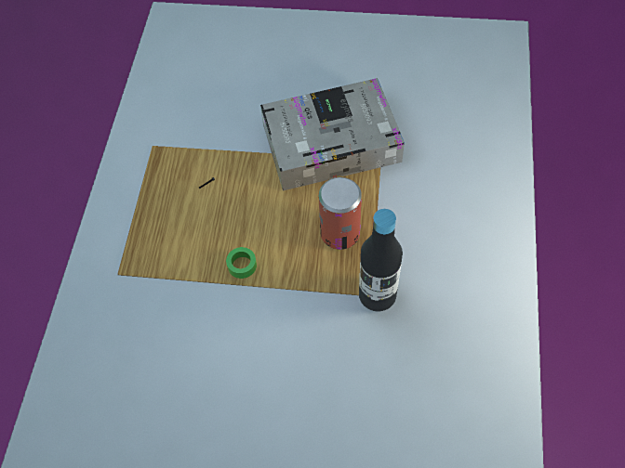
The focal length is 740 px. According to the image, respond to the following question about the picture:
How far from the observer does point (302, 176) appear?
1.277 metres

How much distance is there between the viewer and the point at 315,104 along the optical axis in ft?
4.324

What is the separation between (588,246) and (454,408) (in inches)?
42.86

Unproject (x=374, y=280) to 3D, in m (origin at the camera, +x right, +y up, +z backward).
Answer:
(0.090, -0.068, -1.086)

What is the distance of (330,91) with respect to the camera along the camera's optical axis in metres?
1.332

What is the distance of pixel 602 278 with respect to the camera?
1.968m

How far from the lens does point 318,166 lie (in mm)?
1264

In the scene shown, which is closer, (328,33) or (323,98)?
(323,98)

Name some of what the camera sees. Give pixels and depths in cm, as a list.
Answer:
- can (339, 213): 113.1 cm
- bottle (380, 264): 104.8 cm
- box (331, 134): 128.3 cm

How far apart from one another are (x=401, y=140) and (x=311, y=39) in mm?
350

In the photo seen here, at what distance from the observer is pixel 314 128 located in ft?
4.233

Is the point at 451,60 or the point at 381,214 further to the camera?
the point at 451,60

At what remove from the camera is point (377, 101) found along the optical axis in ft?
4.318

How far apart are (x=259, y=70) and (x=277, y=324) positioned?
54.2 centimetres

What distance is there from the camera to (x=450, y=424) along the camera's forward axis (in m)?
1.082

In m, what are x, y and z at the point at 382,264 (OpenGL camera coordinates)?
(0.099, -0.042, -1.047)

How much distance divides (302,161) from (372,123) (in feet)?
0.468
